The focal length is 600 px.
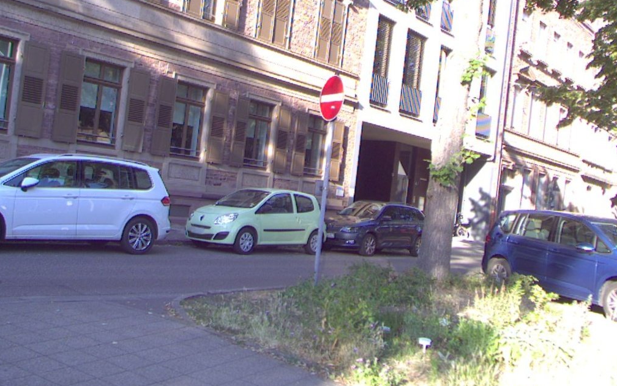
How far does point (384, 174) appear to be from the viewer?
1128 inches

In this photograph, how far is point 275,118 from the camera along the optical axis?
18804 mm

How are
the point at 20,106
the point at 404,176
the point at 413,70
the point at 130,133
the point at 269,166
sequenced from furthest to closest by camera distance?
the point at 404,176, the point at 413,70, the point at 269,166, the point at 130,133, the point at 20,106

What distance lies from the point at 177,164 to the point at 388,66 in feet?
34.4

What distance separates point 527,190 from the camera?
33854 millimetres

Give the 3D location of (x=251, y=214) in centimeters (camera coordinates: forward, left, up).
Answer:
(1316, 126, -45)

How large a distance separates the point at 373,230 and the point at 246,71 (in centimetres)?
578

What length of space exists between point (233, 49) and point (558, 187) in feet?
68.9

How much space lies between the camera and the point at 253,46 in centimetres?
1783

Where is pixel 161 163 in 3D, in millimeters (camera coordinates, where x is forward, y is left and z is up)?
(15806, 3899, 742)

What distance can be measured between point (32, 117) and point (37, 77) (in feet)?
2.87

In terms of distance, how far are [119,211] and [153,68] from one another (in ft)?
19.6

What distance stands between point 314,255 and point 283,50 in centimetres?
698

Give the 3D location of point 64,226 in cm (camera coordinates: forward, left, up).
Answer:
(982, 405, -53)

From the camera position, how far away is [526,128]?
32.8 meters

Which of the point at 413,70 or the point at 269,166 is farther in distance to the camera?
the point at 413,70

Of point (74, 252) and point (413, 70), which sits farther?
point (413, 70)

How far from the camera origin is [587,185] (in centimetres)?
4133

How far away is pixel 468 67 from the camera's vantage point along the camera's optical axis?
9.53m

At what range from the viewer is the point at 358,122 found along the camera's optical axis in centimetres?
2182

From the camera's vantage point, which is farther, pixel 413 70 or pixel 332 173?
pixel 413 70

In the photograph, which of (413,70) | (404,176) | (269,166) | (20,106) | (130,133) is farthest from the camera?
(404,176)

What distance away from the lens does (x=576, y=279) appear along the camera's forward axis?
404 inches
